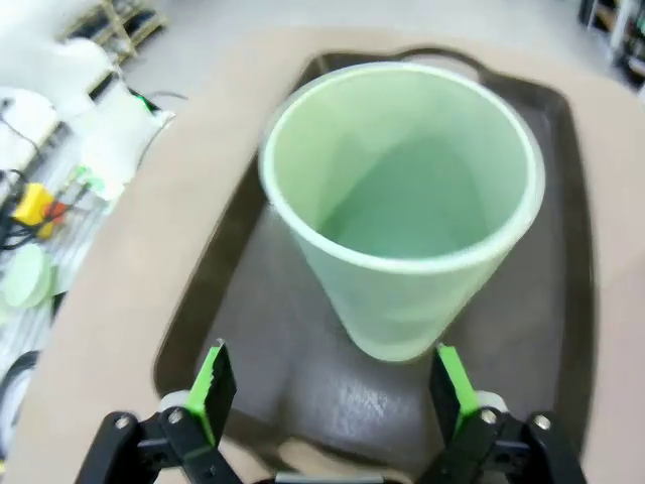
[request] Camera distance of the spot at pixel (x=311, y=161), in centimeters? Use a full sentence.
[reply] The distance between the lens and the spot at pixel (x=311, y=161) is 14.0 centimetres.
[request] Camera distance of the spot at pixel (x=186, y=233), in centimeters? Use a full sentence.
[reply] The distance between the lens and the spot at pixel (x=186, y=233) is 30.6 centimetres.
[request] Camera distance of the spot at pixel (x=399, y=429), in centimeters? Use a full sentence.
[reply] The distance between the lens and the spot at pixel (x=399, y=429) is 20.5 centimetres.
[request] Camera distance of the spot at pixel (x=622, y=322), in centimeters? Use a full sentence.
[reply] The distance between the lens and the spot at pixel (x=622, y=322) is 20.9 centimetres.
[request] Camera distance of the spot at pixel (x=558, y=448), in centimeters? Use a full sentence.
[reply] The distance between the lens and the spot at pixel (x=558, y=448) is 7.0 centimetres.
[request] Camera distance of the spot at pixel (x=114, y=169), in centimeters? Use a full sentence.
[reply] The distance between the lens and the spot at pixel (x=114, y=169) is 49.9 centimetres.
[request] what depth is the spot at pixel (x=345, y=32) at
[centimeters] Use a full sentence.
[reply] The distance between the lens and the spot at pixel (x=345, y=32) is 42.9 centimetres.
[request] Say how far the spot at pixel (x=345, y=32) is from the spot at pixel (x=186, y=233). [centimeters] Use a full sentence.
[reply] A string stretched from the spot at pixel (x=345, y=32) to the spot at pixel (x=186, y=233) would measure 33.6 centimetres.
